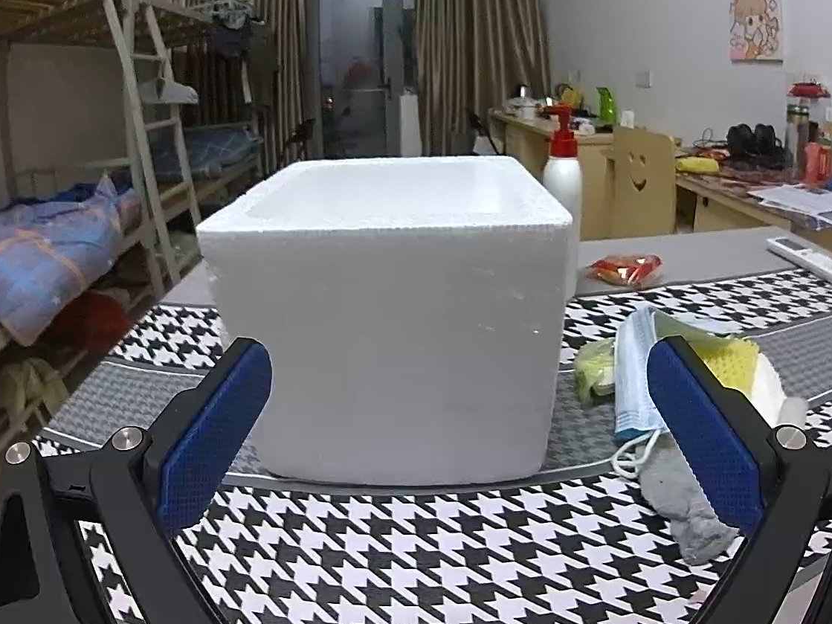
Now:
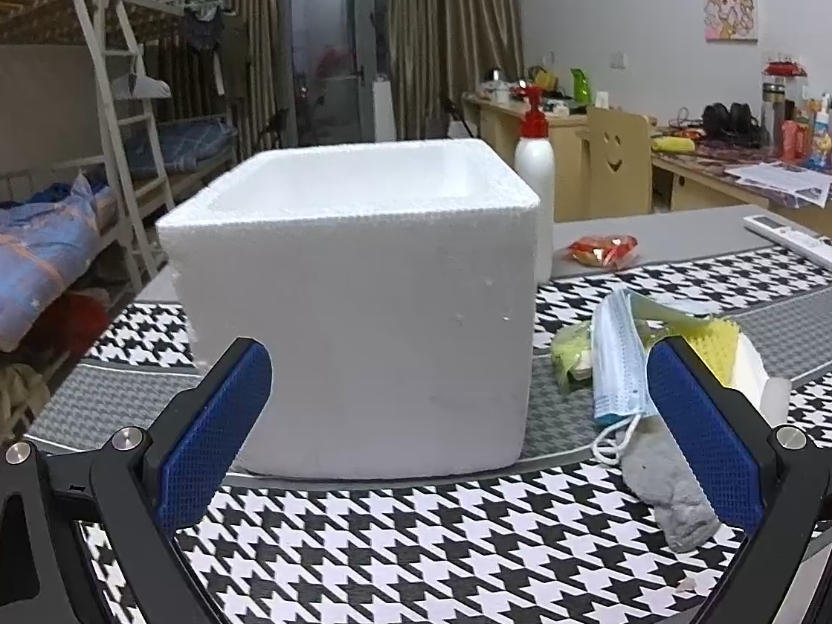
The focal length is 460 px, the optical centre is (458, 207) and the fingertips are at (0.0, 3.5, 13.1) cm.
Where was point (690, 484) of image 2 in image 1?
[704, 498]
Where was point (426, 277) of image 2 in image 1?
[457, 290]
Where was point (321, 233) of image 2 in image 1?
[361, 244]
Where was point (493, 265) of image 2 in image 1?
[524, 280]
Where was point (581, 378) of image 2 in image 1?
[604, 393]
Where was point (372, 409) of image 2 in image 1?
[398, 417]
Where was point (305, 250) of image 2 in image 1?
[340, 261]
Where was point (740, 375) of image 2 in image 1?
[758, 395]
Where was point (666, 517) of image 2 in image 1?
[682, 530]
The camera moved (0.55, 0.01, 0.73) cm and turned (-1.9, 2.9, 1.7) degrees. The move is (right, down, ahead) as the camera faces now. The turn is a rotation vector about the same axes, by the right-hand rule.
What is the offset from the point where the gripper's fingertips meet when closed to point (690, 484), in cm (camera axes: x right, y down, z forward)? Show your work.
In image 1: (704, 498)
Lens distortion: too large to triangulate
Estimated depth ≈ 18.1 cm
Right of the camera ≈ 11.9 cm
Down from the camera ≈ 14.1 cm
From the fingertips = (right, down, depth) − fingertips = (11.9, 14.1, 18.1) − (0.0, 3.5, 13.1) = (11.9, 10.6, 5.0) cm
Is that point where the fingertips would close? no
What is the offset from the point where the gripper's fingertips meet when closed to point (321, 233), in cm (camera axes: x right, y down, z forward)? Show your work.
In image 1: (361, 244)
Lens distortion: too large to triangulate
Estimated depth ≈ 18.3 cm
Right of the camera ≈ -5.6 cm
Down from the camera ≈ 1.1 cm
From the fingertips = (right, down, depth) − fingertips = (-5.6, 1.1, 18.3) − (0.0, 3.5, 13.1) = (-5.6, -2.4, 5.2) cm
Is that point where the fingertips would close? no
